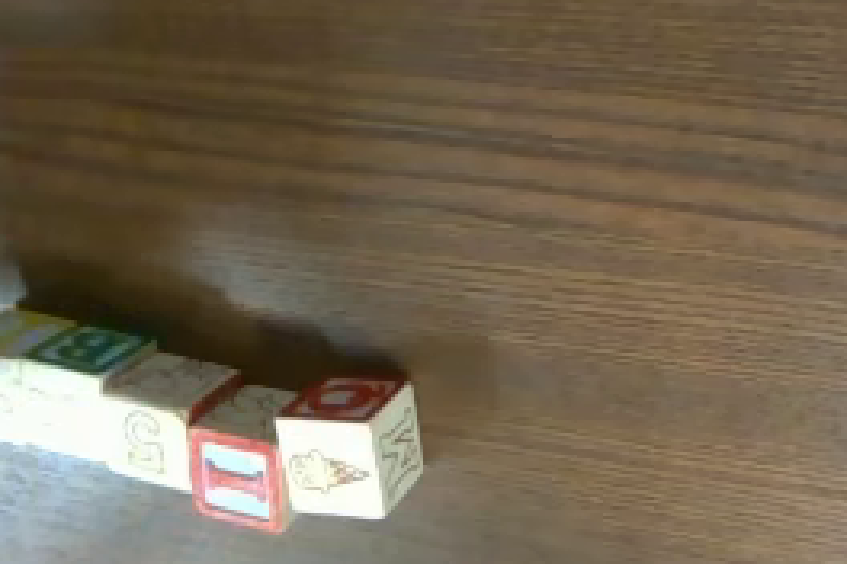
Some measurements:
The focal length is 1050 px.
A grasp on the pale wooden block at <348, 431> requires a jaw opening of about 41 millimetres.
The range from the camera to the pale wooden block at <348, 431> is 283 millimetres.
